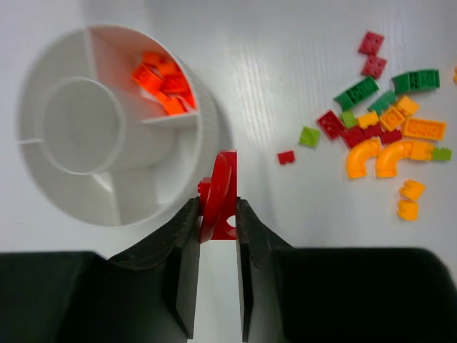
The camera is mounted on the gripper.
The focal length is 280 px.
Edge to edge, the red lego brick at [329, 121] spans 2.3 cm.
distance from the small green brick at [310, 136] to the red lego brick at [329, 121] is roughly 2.1 cm
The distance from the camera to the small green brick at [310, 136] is 26.1 cm.
